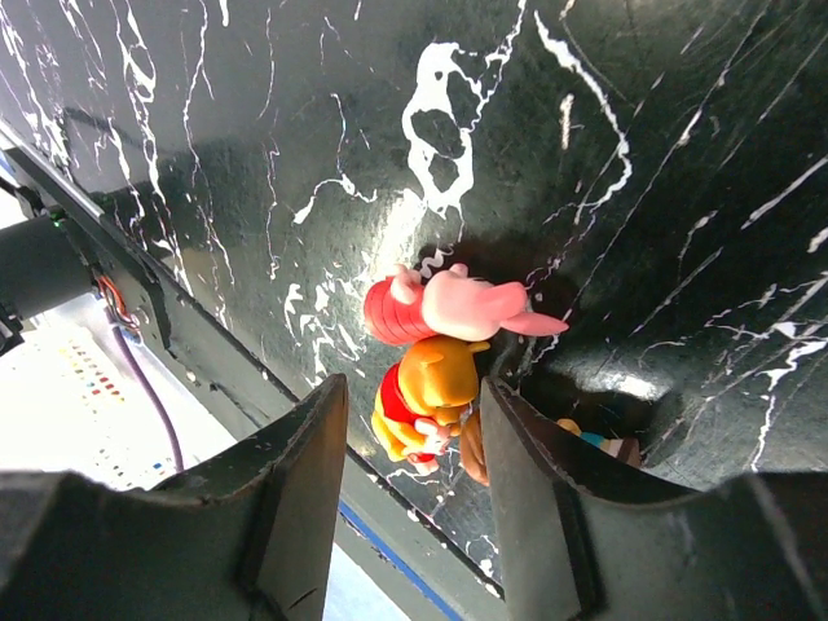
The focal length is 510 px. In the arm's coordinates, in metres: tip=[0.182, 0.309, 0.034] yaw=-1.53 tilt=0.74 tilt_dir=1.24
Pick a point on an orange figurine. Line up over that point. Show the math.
Orange figurine: at (427, 391)
Spot straight below the gripper: (418, 377)
Gap right in the image ≈ 0.004 m
Gap up in the image ≈ -0.003 m
Image right, in the arm's axes = (cos(yaw), sin(yaw)) = (cos(-1.53), sin(-1.53)) = (0.041, -0.999)
Image up, in the arm's axes = (-sin(yaw), cos(yaw)) = (0.999, 0.041)
Move = gap right × image right + gap up × image up = 0.004 × (0.041, -0.999) + (-0.003) × (0.999, 0.041) = (-0.003, -0.004) m
New position = tip + move = (0.182, 0.309) + (-0.003, -0.004) = (0.179, 0.305) m
Distance to move = √((-0.003)² + (-0.004)²) = 0.005 m
Lined up before the move (within 0.02 m)? 0.005 < 0.02, so yes
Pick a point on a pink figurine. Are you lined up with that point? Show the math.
Pink figurine: at (461, 307)
Spot straight below the gripper: (418, 377)
Gap right in the image ≈ 0.010 m
Gap up in the image ≈ 0.027 m
Image right, in the arm's axes = (cos(yaw), sin(yaw)) = (cos(-1.53), sin(-1.53)) = (0.041, -0.999)
Image up, in the arm's axes = (-sin(yaw), cos(yaw)) = (0.999, 0.041)
Move = gap right × image right + gap up × image up = 0.010 × (0.041, -0.999) + 0.027 × (0.999, 0.041) = (0.027, -0.009) m
New position = tip + move = (0.182, 0.309) + (0.027, -0.009) = (0.209, 0.300) m
Distance to move = √(0.027² + (-0.009)²) = 0.028 m
Lined up (within 0.02 m)? 0.028 ≥ 0.02, so no
